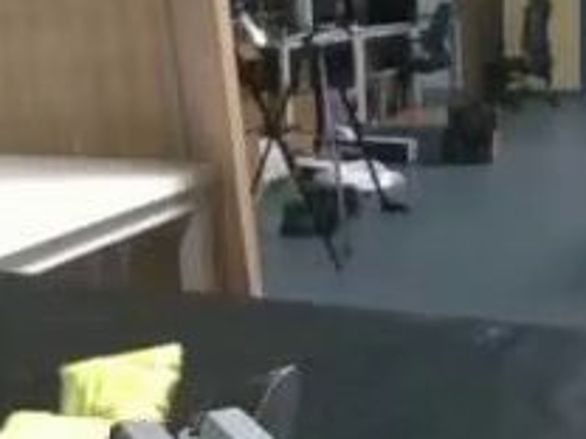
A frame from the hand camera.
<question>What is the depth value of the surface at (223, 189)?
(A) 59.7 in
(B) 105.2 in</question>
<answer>A</answer>
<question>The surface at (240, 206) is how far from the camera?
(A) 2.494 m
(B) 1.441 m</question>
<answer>B</answer>
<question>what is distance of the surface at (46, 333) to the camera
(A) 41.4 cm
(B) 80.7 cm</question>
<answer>B</answer>
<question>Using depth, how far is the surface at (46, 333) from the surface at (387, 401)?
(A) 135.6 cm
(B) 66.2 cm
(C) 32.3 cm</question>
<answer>C</answer>
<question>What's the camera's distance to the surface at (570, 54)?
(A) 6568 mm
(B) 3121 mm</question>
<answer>A</answer>
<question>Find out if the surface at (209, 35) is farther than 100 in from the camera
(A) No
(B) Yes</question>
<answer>A</answer>
